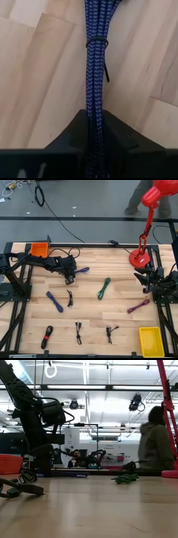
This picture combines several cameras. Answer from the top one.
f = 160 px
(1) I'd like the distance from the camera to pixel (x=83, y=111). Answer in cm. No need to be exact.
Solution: 10 cm
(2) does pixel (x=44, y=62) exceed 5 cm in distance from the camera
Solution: yes
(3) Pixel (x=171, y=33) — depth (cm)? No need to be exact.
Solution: 10 cm
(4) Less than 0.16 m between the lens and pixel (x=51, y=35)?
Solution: yes
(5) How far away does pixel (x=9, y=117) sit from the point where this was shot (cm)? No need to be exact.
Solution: 10 cm
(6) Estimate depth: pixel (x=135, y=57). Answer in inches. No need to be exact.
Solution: 4 in
